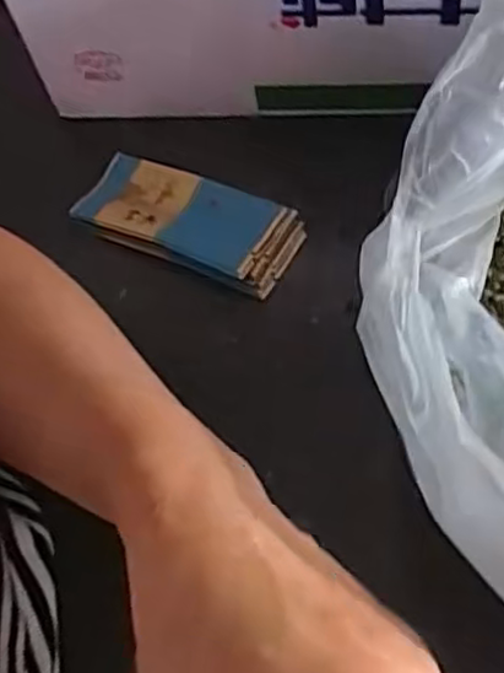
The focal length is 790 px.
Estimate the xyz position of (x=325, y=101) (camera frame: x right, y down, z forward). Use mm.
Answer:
(52, -163, 538)

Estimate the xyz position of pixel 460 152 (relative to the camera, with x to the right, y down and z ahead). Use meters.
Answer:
(0.095, -0.084, 0.348)

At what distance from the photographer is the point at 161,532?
24.2 centimetres

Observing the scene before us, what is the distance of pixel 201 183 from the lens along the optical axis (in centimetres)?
50.7

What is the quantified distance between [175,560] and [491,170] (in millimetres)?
217

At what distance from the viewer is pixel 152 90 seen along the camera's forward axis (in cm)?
55.1

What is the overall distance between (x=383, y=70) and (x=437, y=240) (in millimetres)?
216

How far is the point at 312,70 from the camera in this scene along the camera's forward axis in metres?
0.521

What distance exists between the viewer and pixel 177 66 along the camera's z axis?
20.89 inches

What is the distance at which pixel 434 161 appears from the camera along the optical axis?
35.2 centimetres

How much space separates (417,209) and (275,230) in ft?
0.488

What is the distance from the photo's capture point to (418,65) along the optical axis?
500mm

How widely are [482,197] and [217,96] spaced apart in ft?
0.865

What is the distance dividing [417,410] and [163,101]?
0.373 meters

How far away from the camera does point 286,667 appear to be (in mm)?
205

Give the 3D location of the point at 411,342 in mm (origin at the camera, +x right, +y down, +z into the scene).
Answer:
(58, 2, 280)

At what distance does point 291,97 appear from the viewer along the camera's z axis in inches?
21.20
